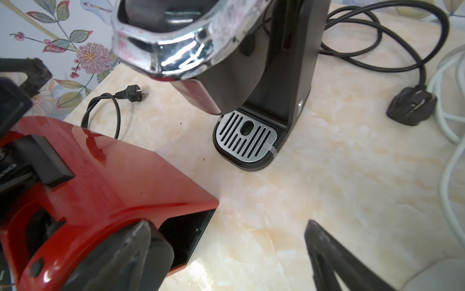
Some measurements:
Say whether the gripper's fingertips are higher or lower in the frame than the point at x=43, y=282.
higher
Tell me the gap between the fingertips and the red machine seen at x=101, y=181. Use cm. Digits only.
11.1
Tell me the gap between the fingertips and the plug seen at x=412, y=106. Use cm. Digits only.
29.5
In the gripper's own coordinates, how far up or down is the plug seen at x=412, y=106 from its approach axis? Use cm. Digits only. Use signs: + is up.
2.7
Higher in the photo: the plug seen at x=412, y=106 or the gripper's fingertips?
the plug seen at x=412, y=106
